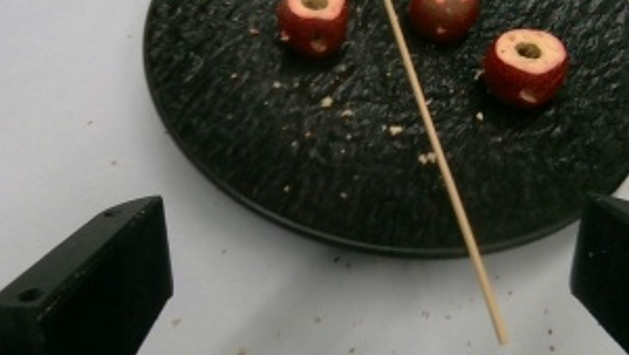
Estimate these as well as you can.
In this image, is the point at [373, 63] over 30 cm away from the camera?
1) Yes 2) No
2

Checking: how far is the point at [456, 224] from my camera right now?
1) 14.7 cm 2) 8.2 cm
1

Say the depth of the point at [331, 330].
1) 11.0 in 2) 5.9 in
2

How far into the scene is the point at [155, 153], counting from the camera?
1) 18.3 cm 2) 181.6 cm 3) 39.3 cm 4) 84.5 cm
1

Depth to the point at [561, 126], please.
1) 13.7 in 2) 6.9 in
2

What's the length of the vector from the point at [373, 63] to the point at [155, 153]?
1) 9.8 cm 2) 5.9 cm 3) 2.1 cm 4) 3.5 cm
1

